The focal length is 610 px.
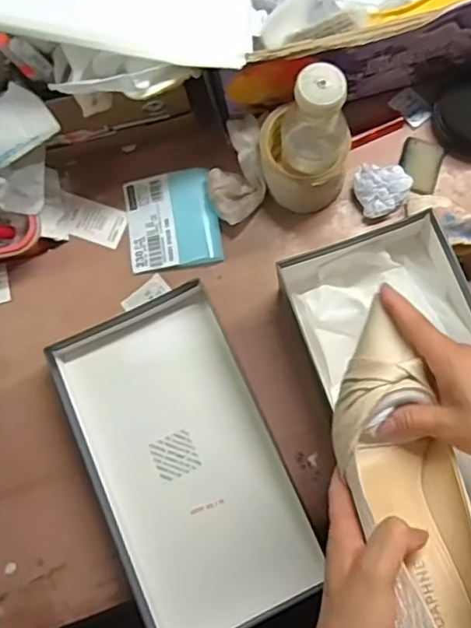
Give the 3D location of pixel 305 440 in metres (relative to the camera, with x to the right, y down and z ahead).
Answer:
(0.071, 0.123, 0.602)

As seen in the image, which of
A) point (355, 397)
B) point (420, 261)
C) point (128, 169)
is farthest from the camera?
point (128, 169)

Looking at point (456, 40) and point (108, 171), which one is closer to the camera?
point (456, 40)

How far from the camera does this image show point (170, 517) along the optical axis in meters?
0.597

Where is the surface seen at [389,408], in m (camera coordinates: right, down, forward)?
(0.111, 0.068, 0.430)

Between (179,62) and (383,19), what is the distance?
0.216 metres

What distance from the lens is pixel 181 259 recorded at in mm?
639

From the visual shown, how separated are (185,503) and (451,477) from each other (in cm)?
27.8

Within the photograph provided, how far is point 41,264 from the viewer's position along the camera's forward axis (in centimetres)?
66.0

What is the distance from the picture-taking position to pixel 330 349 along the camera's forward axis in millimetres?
575

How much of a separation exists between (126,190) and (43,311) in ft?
0.498

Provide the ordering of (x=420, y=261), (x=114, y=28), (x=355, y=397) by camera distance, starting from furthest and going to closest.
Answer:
(x=420, y=261) → (x=114, y=28) → (x=355, y=397)

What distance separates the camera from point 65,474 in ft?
2.026

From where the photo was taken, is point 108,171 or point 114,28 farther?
point 108,171

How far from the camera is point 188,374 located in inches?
24.11

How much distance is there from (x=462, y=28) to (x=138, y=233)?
15.26 inches

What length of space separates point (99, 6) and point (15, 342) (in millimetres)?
335

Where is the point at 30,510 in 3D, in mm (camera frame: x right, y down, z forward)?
(-187, 181, 614)

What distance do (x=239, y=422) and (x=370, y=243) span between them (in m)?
0.216

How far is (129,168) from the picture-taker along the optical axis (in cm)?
66.9

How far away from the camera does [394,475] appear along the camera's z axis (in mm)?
433

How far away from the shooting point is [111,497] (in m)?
0.599
